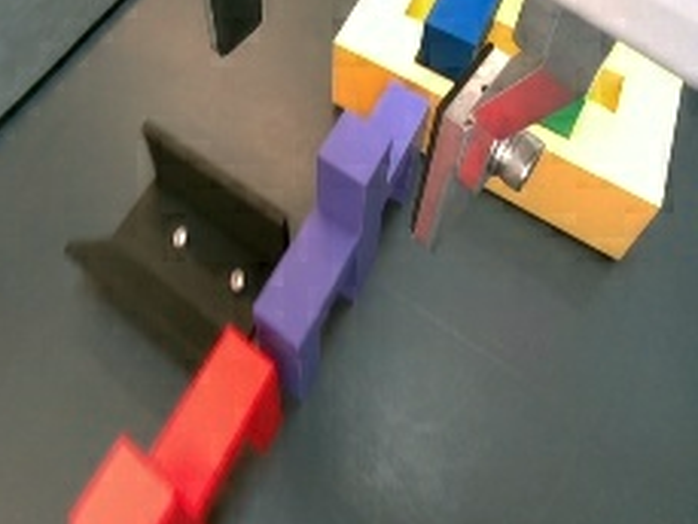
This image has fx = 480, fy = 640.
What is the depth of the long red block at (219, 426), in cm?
22.1
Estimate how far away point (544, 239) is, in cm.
34.5
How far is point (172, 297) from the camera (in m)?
0.32
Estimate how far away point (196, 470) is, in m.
0.22
